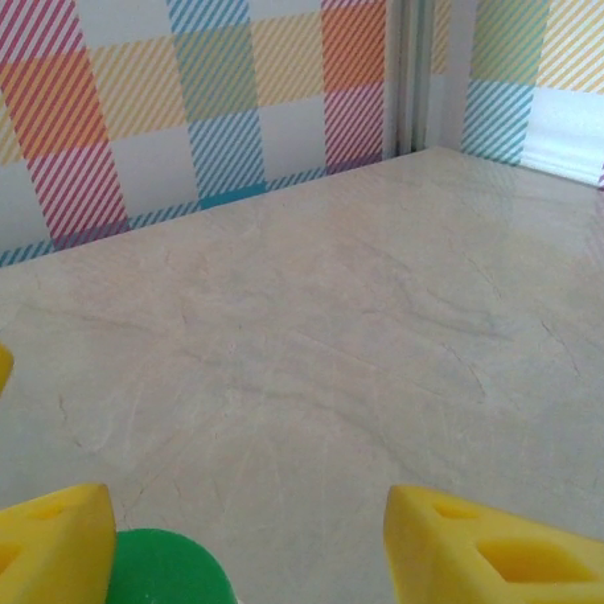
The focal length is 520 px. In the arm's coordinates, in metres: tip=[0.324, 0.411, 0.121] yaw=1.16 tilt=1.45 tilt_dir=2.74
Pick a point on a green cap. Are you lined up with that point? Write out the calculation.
Green cap: at (159, 590)
Going straight down, the gripper lands: below the picture
Error right in the picture ≈ -0.016 m
Error up in the picture ≈ -0.008 m (measured in the arm's xy plane; from this camera angle, the point appears above the landing spot)
Picture right, in the arm's axes = (cos(yaw), sin(yaw)) = (cos(1.16), sin(1.16)) = (0.399, 0.917)
Picture up, in the arm's axes = (-sin(yaw), cos(yaw)) = (-0.917, 0.399)
Move = error right · picture right + error up · picture up = -0.016 · (0.399, 0.917) + (-0.008) · (-0.917, 0.399) = (0.001, -0.018) m
New position = tip + move = (0.324, 0.411) + (0.001, -0.018) = (0.325, 0.393) m
Distance to move = √(0.001² + (-0.018)²) = 0.018 m
Lined up (within 0.02 m)? 0.018 < 0.02, so yes
